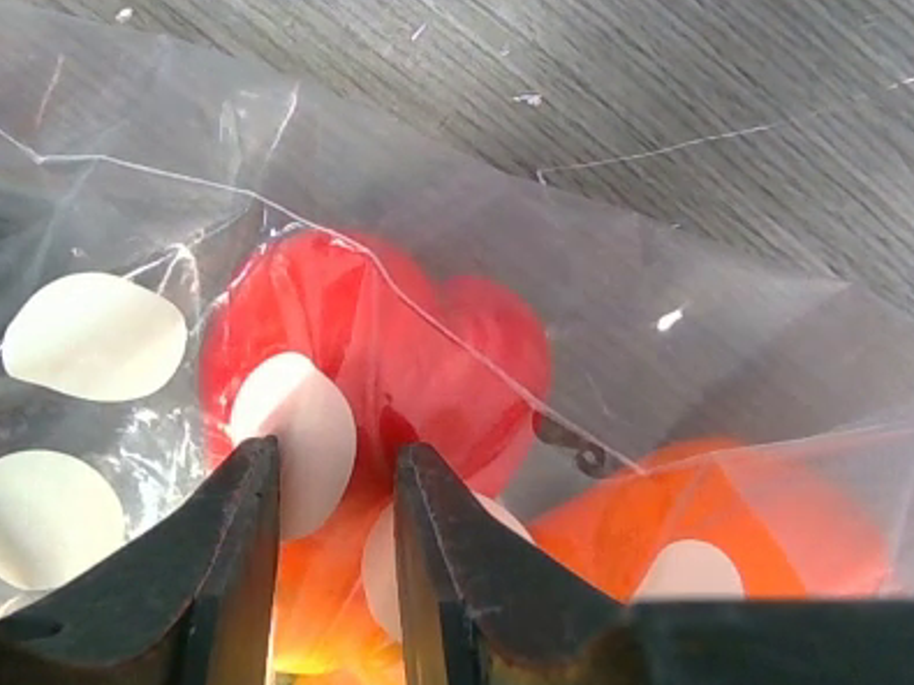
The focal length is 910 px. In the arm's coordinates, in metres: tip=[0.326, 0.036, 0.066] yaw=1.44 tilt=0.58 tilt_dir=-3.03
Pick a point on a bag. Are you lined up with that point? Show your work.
Bag: at (200, 237)
Going straight down, the gripper lands at: (335, 459)
Gap right in the picture ≈ -0.039 m
Gap up in the picture ≈ 0.026 m
Picture right, in the arm's axes = (cos(yaw), sin(yaw)) = (cos(1.44), sin(1.44)) = (0.130, 0.991)
Picture up, in the arm's axes = (-sin(yaw), cos(yaw)) = (-0.991, 0.130)
Move = gap right · picture right + gap up · picture up = -0.039 · (0.130, 0.991) + 0.026 · (-0.991, 0.130) = (-0.031, -0.035) m
Goal = tip + move = (0.326, 0.036) + (-0.031, -0.035) = (0.295, 0.001) m
Length of the move = √((-0.031)² + (-0.035)²) = 0.047 m
Lined up (within 0.02 m)? 0.047 ≥ 0.02, so no
